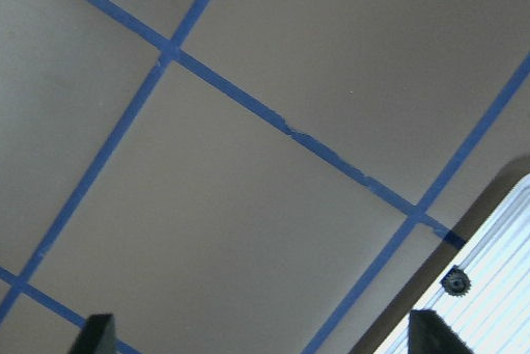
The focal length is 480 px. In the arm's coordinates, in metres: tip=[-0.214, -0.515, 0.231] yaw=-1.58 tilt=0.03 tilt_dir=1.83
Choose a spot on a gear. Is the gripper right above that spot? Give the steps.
Gear: pixel (456, 283)
Going straight down, the gripper lands at: (245, 185)
Gap right in the picture ≈ 0.174 m
Gap up in the picture ≈ -0.084 m
Picture right, in the arm's axes = (cos(yaw), sin(yaw)) = (cos(-1.58), sin(-1.58)) = (-0.009, -1.000)
Picture up, in the arm's axes = (-sin(yaw), cos(yaw)) = (1.000, -0.009)
Move = gap right * picture right + gap up * picture up = 0.174 * (-0.009, -1.000) + (-0.084) * (1.000, -0.009) = (-0.086, -0.173) m
Target = tip + move = (-0.214, -0.515) + (-0.086, -0.173) = (-0.300, -0.688) m
Distance to move = sqrt((-0.086)^2 + (-0.173)^2) = 0.193 m
Lined up (within 0.02 m)? 0.193 >= 0.02, so no
